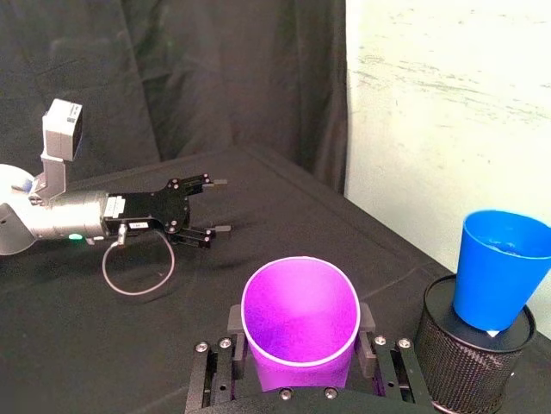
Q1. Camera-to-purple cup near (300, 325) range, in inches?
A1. 7 inches

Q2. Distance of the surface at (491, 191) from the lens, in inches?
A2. 26 inches

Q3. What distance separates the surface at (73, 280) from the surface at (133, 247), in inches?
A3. 4 inches

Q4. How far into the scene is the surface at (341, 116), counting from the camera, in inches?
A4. 38 inches

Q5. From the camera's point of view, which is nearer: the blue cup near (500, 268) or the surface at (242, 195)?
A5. the blue cup near (500, 268)

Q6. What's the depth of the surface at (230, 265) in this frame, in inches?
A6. 19 inches

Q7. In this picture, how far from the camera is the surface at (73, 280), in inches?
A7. 19 inches

